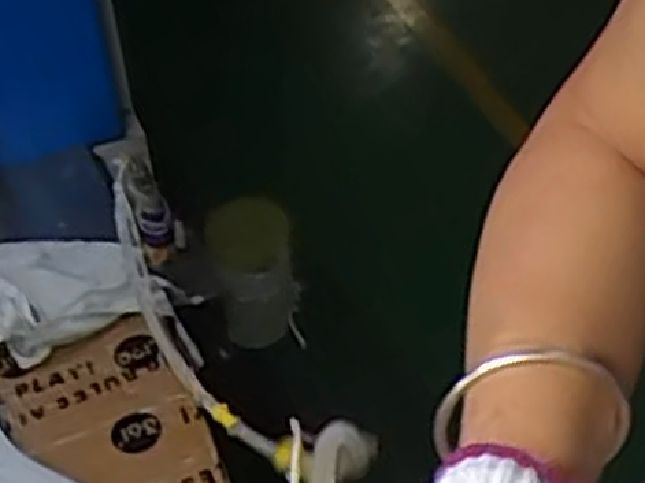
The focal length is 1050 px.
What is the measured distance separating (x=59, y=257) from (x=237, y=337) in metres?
0.190

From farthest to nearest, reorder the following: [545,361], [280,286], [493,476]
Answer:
[280,286], [545,361], [493,476]

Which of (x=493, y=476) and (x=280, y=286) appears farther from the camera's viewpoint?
(x=280, y=286)

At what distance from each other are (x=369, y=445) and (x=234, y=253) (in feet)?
1.470

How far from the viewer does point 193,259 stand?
85.8cm

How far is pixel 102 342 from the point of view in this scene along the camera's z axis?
75.3 centimetres

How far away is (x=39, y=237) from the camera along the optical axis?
81.1 centimetres

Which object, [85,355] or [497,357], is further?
[85,355]

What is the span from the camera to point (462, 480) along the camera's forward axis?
281mm

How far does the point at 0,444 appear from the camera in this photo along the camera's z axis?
0.676 meters

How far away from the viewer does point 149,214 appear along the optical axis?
789mm

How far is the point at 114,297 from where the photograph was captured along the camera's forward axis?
2.490 ft

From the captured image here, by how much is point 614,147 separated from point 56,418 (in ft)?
1.537

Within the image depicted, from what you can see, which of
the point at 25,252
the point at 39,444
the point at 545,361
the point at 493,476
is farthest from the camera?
the point at 25,252

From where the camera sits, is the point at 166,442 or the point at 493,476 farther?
the point at 166,442

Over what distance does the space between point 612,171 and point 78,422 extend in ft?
1.512

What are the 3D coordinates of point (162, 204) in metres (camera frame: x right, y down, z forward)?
(-0.119, -0.028, 0.791)

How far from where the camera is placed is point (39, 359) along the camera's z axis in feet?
2.419

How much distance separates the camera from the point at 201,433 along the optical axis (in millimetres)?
712

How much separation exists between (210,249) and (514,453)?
60.0 centimetres

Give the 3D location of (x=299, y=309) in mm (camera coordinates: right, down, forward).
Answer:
(-21, 62, 949)

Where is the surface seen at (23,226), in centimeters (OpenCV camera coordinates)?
(-23.9, -1.2, 85.4)

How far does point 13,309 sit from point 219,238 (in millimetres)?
194
